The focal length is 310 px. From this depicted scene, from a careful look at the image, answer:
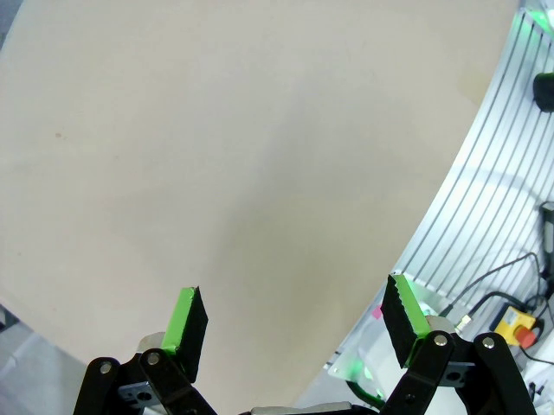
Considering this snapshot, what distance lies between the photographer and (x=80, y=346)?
38.3 cm

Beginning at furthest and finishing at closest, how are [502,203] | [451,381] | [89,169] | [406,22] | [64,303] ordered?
[502,203], [64,303], [89,169], [406,22], [451,381]

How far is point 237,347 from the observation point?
1.241ft

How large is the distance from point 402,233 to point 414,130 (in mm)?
119

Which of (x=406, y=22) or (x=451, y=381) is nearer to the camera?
(x=451, y=381)

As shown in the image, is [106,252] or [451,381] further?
[106,252]

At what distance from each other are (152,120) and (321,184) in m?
0.196

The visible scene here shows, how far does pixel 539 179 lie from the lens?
47.1cm

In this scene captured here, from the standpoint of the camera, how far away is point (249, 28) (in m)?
0.291

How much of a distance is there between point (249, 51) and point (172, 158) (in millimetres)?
141

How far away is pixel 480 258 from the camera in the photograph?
1.655 feet

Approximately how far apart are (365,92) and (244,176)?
15.8cm

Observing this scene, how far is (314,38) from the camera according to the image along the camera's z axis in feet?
0.965

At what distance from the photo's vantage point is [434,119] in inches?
12.35

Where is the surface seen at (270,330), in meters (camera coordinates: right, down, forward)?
(-0.008, 0.148, 0.372)

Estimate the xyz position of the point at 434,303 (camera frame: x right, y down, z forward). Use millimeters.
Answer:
(296, 172, 519)

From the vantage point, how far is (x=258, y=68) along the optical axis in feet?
0.990

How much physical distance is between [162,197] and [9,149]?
0.836ft

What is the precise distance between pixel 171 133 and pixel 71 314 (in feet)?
0.990

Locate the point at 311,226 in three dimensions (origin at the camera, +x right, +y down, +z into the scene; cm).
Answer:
(3.8, 1.5, 34.1)

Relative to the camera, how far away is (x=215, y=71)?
302mm

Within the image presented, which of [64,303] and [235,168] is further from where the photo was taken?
[64,303]

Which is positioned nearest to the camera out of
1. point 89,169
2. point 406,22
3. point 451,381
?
point 451,381
